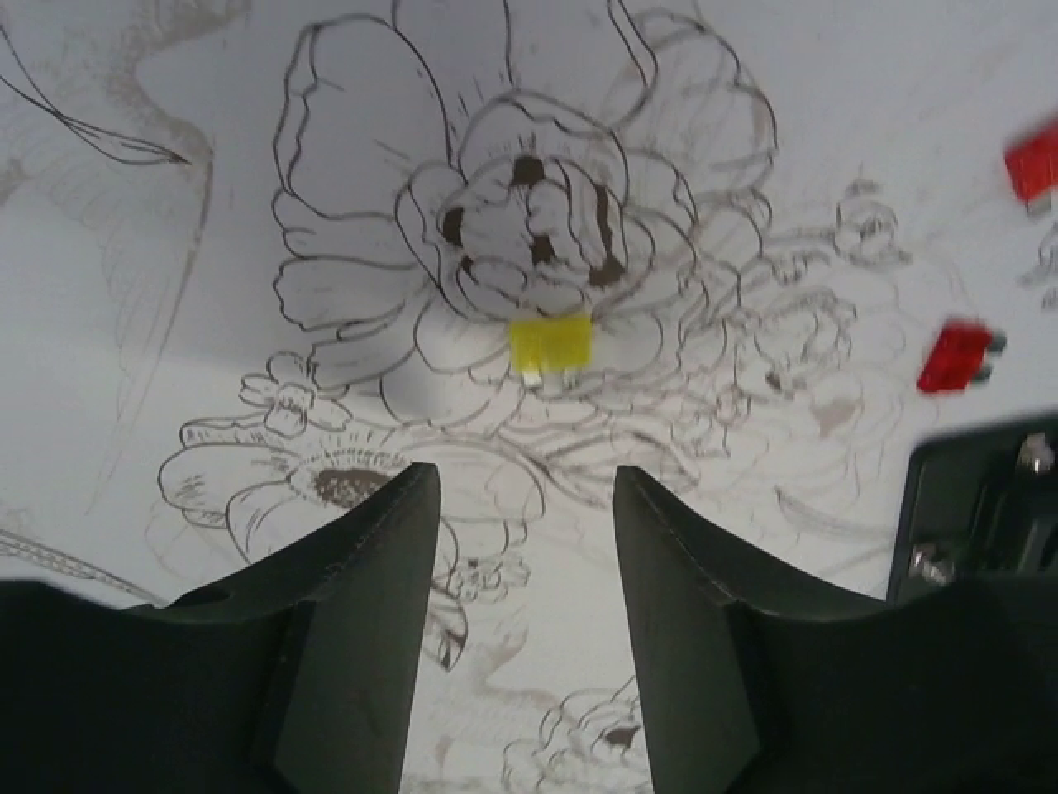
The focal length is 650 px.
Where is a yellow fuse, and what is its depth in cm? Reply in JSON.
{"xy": [546, 343], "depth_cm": 15.4}
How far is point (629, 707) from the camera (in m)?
0.24
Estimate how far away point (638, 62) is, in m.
0.12
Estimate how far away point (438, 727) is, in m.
0.24
